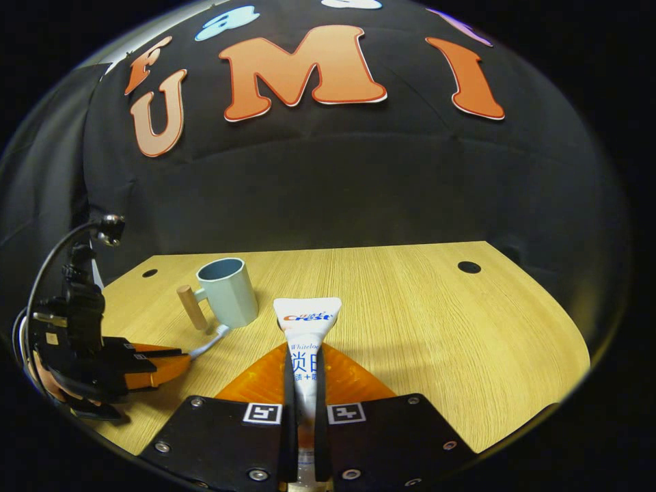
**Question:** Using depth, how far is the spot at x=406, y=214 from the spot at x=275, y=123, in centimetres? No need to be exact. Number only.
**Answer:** 36

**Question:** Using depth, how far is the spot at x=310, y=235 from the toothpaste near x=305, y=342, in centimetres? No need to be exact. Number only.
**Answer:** 40

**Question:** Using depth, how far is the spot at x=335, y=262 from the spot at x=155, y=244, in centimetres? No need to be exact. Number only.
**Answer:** 57

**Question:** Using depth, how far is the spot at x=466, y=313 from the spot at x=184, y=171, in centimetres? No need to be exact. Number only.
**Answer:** 69

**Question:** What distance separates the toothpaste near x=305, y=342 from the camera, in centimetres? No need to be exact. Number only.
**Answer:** 13

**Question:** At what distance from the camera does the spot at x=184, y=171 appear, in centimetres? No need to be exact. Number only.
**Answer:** 44

